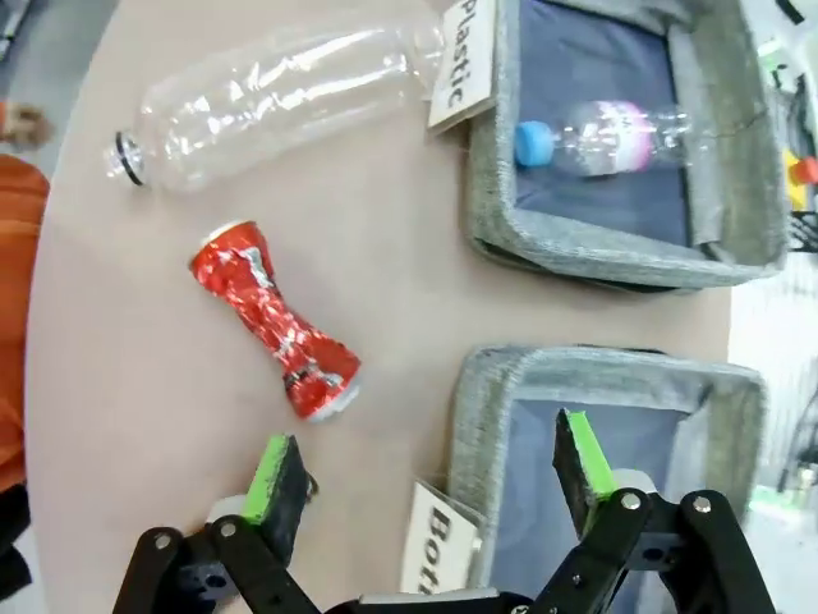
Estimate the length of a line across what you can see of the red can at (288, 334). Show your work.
Physical size ≈ 12.8 cm
Endpoints: (213, 233), (343, 407)
Size in the image = sqrt((343 - 213)^2 + (407 - 233)^2) = 217 px
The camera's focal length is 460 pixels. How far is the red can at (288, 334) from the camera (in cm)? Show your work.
Depth = focal length * physical size / size in the image = 460 * 12.8 / 217 = 27.1 cm
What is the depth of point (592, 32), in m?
0.349
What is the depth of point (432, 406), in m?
0.315
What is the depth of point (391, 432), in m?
0.310
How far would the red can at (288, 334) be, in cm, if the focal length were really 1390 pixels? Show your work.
Depth = focal length * physical size / size in the image = 1390 * 12.8 / 217 = 82.0 cm
